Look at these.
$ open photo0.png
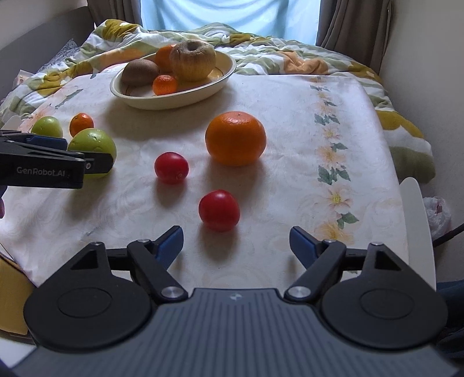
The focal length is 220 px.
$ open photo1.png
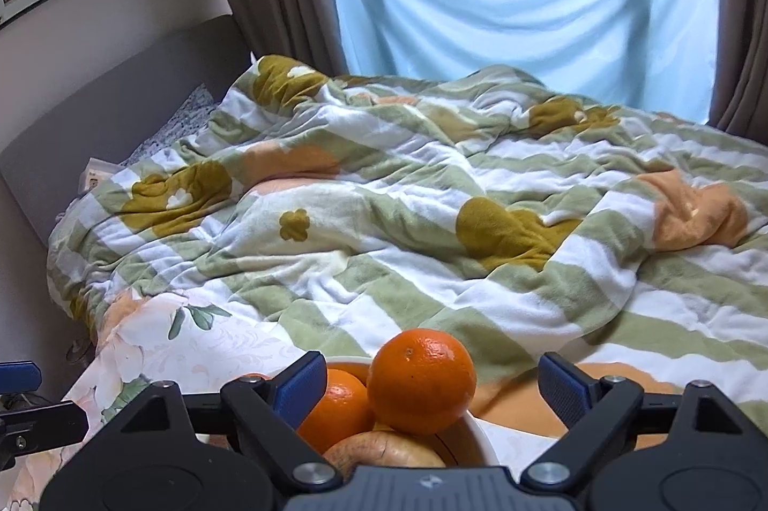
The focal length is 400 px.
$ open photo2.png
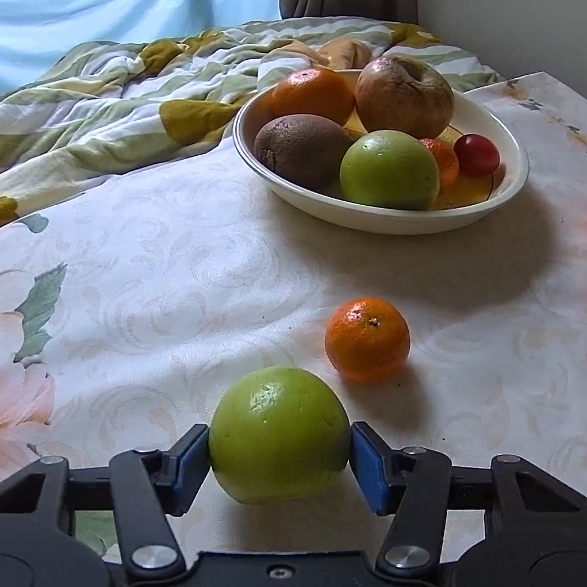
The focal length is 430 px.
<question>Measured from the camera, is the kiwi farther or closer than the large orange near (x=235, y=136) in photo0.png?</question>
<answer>farther</answer>
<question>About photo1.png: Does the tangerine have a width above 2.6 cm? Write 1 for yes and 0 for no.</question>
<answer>1</answer>
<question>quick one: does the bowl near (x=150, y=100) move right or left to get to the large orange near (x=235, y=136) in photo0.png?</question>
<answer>right</answer>
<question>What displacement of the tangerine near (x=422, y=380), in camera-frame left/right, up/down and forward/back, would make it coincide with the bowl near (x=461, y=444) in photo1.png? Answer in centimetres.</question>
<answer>2.1 to the right, then 4.5 down, then 1.9 forward</answer>
